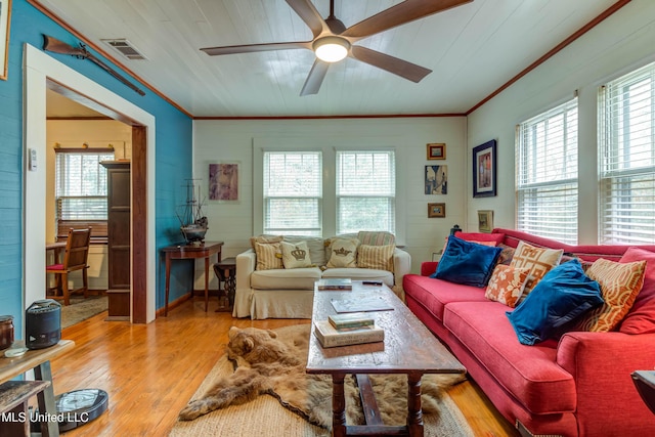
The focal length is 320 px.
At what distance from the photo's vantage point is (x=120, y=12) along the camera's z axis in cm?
218

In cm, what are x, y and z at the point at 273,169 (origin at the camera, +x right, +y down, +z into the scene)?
(-76, -70, 455)

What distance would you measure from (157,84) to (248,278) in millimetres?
2313

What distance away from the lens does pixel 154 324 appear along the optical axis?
3387mm

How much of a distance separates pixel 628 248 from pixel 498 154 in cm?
206

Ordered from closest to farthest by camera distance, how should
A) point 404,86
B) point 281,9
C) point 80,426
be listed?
point 80,426 → point 281,9 → point 404,86

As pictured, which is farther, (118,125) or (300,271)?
(118,125)

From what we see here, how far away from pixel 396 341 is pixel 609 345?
900mm

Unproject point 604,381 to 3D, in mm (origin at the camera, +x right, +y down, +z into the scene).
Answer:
(1188, 698, 1371)

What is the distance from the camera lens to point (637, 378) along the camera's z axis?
3.20 feet

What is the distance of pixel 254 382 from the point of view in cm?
209

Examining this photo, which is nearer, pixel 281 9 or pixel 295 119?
pixel 281 9

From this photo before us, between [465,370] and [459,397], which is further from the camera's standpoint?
[459,397]

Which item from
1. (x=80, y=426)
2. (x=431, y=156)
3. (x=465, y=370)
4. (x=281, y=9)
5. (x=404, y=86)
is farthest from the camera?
(x=431, y=156)

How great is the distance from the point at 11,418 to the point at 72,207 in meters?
4.27

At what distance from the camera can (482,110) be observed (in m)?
4.04

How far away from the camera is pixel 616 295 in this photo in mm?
1572

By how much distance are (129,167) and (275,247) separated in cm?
183

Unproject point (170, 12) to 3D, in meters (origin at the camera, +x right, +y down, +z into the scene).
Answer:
(-1.07, -1.40, 2.17)

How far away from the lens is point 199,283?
4.53m

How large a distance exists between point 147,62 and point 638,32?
12.2 feet

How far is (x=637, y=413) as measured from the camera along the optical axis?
1.40m

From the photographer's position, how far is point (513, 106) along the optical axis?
11.0 feet
